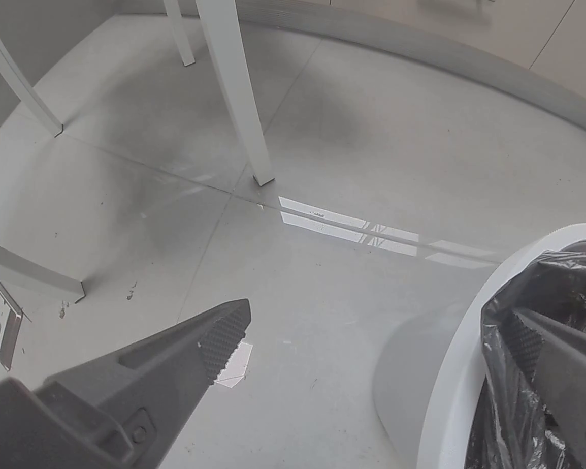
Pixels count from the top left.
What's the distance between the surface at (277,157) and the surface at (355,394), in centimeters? 35.0 cm
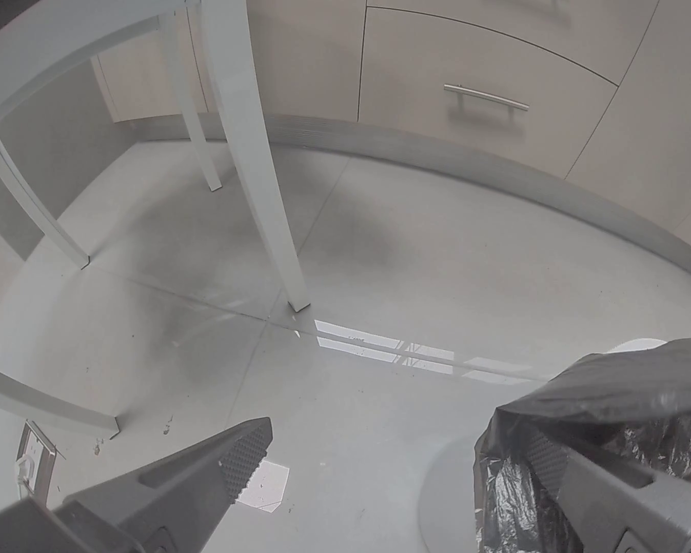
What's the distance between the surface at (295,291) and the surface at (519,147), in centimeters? 49.1 cm
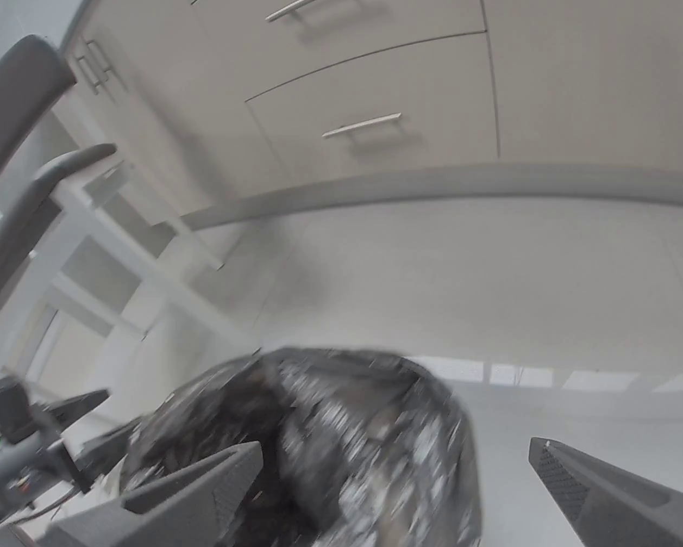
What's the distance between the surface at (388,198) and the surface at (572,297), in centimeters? 46.1 cm
